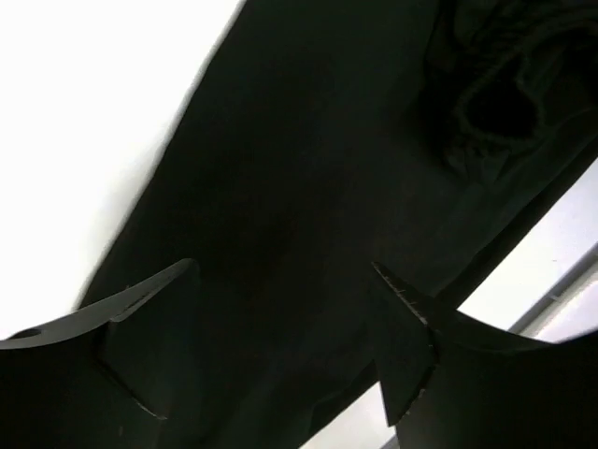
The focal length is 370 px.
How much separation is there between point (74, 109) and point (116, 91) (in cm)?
2.1

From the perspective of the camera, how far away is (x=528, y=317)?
34.2 centimetres

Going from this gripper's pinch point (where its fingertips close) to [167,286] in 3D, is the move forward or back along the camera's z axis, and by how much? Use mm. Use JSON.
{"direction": "back", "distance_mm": 30}

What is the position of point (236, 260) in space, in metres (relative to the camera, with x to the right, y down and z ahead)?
(-0.033, 0.019, 0.221)

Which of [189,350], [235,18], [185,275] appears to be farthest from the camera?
[189,350]

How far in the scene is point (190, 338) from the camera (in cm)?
23.7

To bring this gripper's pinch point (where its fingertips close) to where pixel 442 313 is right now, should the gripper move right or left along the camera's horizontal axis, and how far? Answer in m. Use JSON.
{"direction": "right", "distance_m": 0.043}

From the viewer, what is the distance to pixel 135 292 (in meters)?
0.107

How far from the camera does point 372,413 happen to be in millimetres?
334

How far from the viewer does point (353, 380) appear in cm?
29.8

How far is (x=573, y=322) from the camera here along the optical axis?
0.362m

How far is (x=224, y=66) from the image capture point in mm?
170

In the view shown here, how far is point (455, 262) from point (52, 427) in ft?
0.858

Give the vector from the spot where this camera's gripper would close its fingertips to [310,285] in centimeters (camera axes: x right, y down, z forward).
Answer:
(1.8, 2.2, 9.7)

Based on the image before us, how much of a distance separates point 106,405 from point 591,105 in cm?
29.9

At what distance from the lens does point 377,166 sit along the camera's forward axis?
0.214m

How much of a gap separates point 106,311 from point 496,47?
21.2 centimetres

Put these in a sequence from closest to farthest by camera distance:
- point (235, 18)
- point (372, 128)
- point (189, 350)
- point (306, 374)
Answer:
1. point (235, 18)
2. point (372, 128)
3. point (189, 350)
4. point (306, 374)

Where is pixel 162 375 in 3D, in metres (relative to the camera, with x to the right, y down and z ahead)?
(-0.041, 0.046, 0.115)

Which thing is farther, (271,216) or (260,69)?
(271,216)

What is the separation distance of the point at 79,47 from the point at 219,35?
0.200 feet

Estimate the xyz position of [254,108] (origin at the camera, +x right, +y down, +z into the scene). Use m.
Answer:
(-0.018, -0.058, 0.177)

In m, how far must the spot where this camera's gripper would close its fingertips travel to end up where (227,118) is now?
0.079

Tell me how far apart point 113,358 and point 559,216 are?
0.335 m

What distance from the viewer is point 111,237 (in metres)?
0.197

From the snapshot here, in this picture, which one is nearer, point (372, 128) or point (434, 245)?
point (372, 128)

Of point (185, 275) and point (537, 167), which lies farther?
point (537, 167)
